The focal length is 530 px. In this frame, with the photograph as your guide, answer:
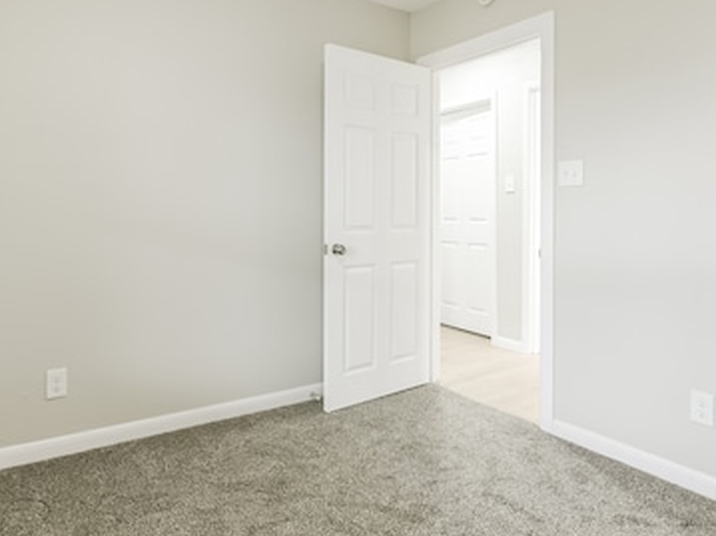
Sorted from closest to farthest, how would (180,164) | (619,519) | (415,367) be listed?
1. (619,519)
2. (180,164)
3. (415,367)

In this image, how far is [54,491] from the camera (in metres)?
2.10

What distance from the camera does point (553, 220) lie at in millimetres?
2652

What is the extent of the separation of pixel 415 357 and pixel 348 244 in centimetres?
91

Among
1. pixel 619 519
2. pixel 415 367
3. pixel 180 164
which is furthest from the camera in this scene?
pixel 415 367

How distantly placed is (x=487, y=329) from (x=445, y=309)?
0.53m

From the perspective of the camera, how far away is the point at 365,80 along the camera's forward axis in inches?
115

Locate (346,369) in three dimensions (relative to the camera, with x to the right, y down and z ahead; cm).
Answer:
(-7, 54, 301)

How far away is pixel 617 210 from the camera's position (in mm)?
2410

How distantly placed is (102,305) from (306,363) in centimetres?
118

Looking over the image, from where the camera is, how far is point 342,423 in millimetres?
2828

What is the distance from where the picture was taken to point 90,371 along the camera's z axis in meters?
2.43

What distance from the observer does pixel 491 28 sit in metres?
2.84

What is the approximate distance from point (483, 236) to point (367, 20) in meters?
2.25

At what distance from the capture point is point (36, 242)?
7.33ft

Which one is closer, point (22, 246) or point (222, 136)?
point (22, 246)

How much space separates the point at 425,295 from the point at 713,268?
62.7 inches

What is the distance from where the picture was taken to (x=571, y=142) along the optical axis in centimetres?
256

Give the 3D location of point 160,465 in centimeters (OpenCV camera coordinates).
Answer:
(-84, 82, 234)

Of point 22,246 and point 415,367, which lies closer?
point 22,246

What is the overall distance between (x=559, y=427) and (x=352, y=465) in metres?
1.07

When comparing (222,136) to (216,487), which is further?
(222,136)

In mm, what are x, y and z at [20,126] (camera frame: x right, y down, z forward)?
(-1434, -605, 2135)
